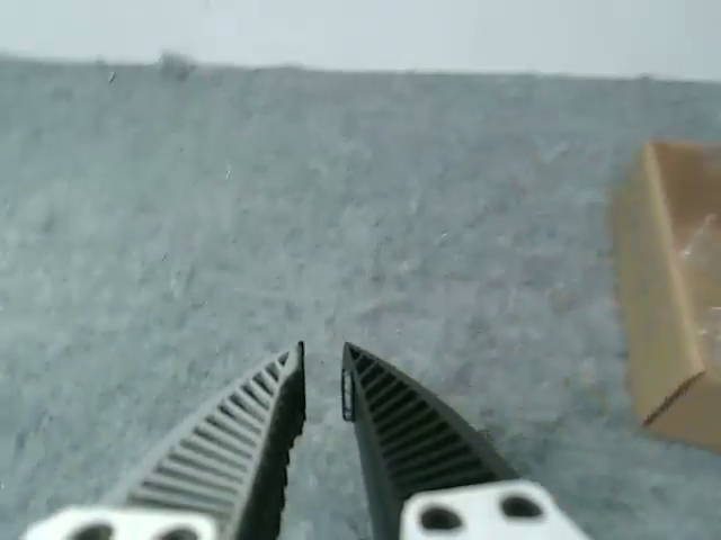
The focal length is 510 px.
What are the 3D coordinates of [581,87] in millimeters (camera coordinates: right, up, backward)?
(155, 132, -357)

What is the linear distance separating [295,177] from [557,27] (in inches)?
8.72

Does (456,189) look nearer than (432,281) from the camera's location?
No

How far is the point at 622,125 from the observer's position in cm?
33.2

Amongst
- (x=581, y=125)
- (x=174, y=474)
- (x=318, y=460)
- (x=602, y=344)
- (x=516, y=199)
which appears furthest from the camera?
(x=581, y=125)

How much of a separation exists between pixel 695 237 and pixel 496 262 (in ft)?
0.355

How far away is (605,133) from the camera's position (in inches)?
12.88

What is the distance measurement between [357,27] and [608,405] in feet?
1.016

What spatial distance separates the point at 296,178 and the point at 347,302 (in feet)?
0.313

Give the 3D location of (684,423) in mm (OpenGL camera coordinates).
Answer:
(122, -56, -191)

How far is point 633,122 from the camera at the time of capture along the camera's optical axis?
0.334 m

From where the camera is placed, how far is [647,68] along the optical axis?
375mm

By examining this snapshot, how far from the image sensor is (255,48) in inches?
15.99

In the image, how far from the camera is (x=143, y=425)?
21.1 cm

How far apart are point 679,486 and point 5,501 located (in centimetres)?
25.5

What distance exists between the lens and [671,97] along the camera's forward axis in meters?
0.347

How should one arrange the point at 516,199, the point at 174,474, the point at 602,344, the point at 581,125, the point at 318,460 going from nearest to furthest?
the point at 174,474 < the point at 318,460 < the point at 602,344 < the point at 516,199 < the point at 581,125

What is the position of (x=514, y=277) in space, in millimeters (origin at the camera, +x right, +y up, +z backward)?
(77, -1, -253)

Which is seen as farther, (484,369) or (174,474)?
(484,369)

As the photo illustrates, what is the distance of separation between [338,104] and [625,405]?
0.827ft

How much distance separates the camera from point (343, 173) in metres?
0.304

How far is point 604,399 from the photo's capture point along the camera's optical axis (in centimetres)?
21.3

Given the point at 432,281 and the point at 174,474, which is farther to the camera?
the point at 432,281
